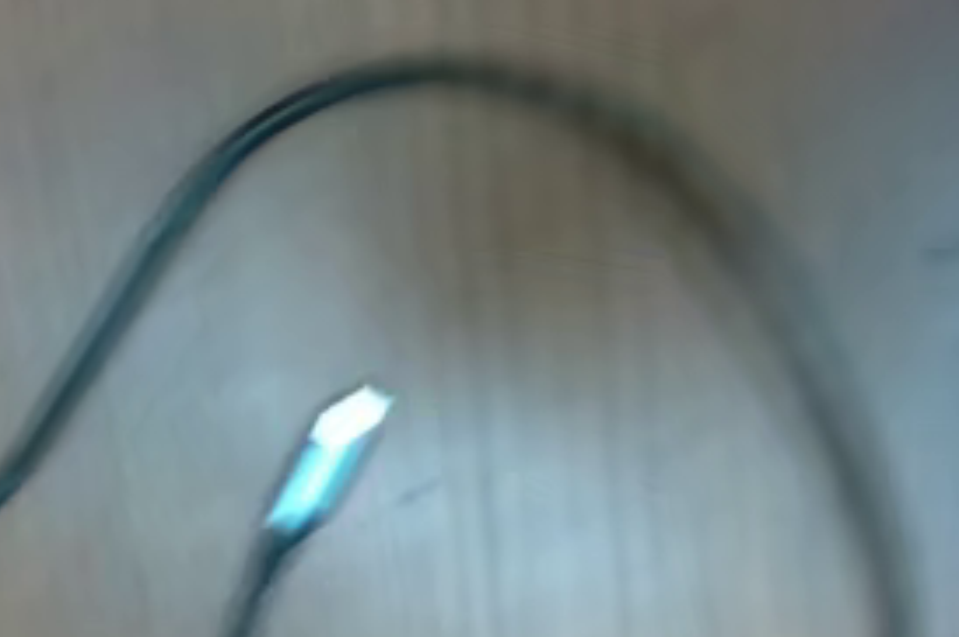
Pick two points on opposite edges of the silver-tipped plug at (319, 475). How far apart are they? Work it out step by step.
Physical span: about 3.7 cm
Edges: (287, 537), (367, 386)
Apparent span = sqrt((367 - 287)^2 + (537 - 386)^2) = 171 px
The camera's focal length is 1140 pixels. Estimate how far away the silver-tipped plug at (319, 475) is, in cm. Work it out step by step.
Distance from the camera = focal length * physical span / apparent span = 1140 * 3.7 / 171 = 24.7 cm
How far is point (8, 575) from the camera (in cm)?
24.6
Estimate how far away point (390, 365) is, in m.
0.23
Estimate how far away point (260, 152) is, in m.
0.22
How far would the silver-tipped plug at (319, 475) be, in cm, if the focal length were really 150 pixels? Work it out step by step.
Distance from the camera = focal length * physical span / apparent span = 150 * 3.7 / 171 = 3.2 cm
